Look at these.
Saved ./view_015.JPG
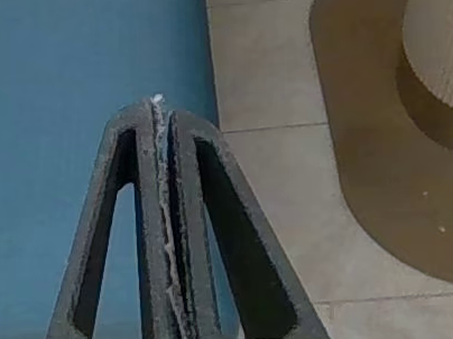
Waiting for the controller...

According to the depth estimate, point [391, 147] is 125 cm from the camera.
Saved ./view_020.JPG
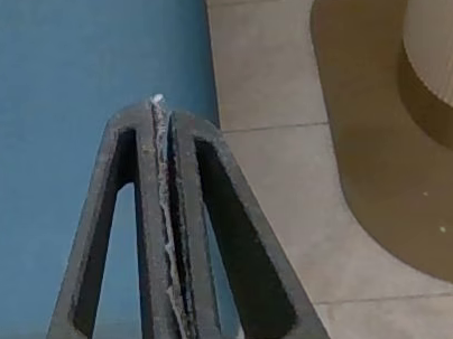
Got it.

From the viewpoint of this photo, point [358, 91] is 132 cm away.
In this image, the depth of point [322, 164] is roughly 124 cm.
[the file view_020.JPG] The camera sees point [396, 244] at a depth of 114 cm.
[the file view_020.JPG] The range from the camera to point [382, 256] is 114 cm.
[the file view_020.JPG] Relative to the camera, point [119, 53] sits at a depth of 75 cm.
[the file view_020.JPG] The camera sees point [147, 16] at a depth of 79 cm.
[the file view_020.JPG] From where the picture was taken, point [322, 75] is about 135 cm away.
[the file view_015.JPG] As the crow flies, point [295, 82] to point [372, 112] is 14 cm.
